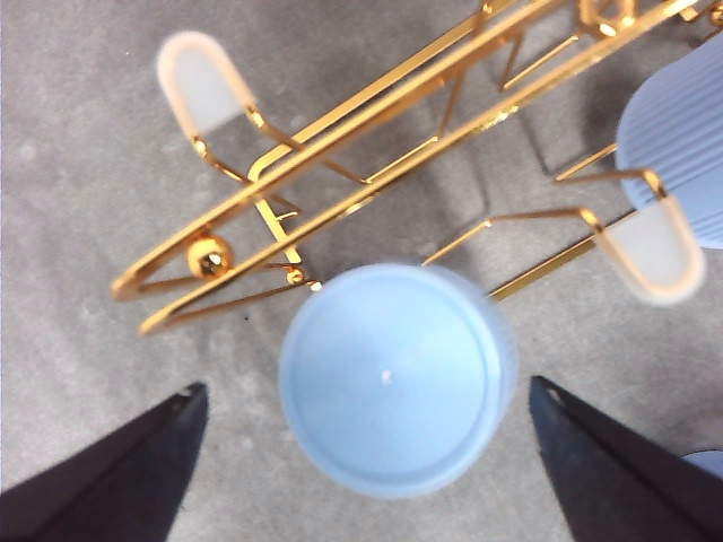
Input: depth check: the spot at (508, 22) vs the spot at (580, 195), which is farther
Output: The spot at (580, 195)
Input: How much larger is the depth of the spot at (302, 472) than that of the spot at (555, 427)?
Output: Roughly 0.186 meters
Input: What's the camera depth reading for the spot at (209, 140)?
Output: Roughly 0.284 meters
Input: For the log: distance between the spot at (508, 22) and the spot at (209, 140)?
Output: Roughly 0.203 meters
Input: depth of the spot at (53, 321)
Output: Roughly 0.301 meters
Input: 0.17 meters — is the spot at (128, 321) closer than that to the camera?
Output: No
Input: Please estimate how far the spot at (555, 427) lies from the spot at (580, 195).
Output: Roughly 0.188 meters
